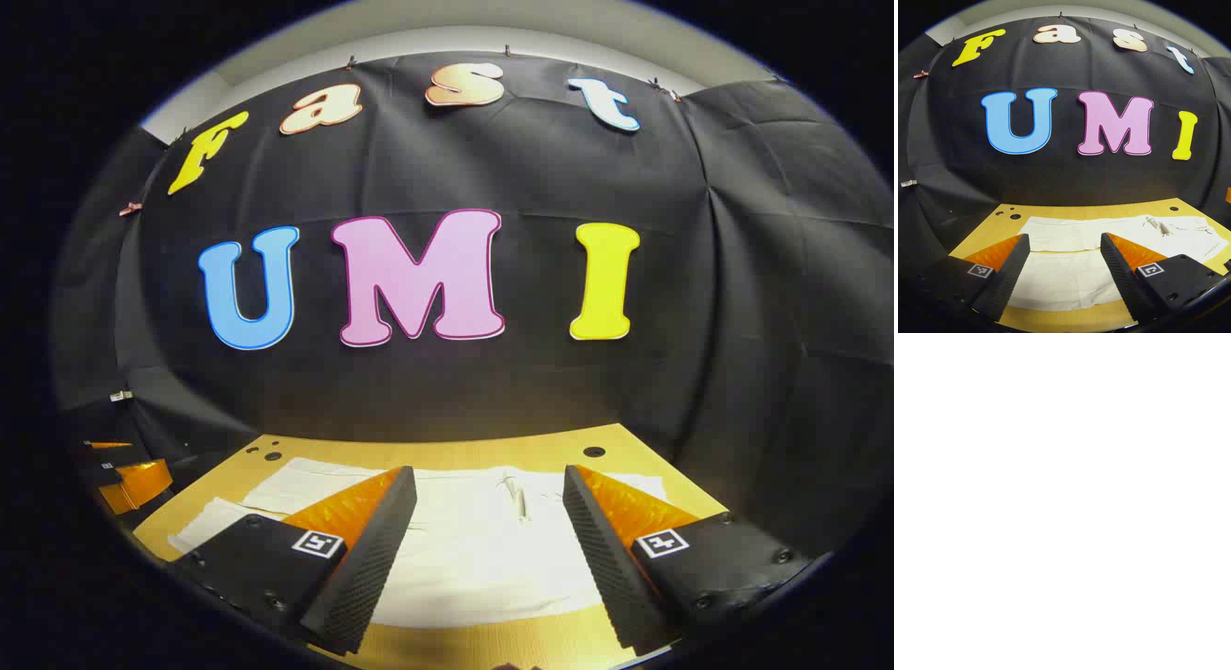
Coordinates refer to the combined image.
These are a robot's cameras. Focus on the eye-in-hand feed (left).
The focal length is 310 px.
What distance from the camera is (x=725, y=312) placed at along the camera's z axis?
586 mm

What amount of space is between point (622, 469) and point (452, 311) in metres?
0.541

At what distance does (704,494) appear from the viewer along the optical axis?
31.8cm

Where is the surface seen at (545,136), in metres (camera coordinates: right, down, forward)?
(0.208, -0.540, 0.527)

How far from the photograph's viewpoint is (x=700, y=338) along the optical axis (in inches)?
25.62

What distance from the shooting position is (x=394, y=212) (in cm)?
57.1

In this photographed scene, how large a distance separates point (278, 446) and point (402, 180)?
80.0 cm

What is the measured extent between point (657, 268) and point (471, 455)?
0.714 meters

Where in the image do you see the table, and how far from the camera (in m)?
(451, 451), 0.669 m

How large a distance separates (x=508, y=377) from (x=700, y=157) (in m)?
1.022

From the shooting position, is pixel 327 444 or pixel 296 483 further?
pixel 327 444

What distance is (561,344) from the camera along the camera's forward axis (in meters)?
0.644

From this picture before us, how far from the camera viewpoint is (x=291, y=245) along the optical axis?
0.587m

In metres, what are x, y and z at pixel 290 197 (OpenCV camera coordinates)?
(-0.384, -0.363, 0.562)

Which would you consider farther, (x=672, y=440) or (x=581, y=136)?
(x=672, y=440)

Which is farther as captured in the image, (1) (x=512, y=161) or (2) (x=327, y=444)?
(2) (x=327, y=444)

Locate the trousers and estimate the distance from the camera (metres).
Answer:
(470, 549), 0.329 metres

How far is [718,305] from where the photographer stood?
0.604 meters

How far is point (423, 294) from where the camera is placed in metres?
0.604
